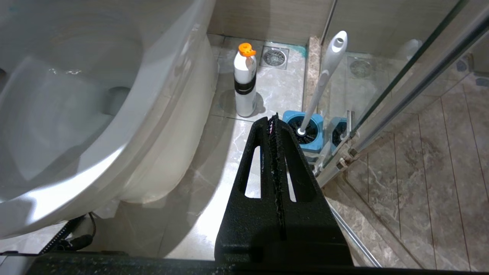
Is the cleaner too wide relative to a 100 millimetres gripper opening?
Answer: no
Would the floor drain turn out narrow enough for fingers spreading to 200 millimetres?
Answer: yes
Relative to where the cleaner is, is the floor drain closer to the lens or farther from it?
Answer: farther
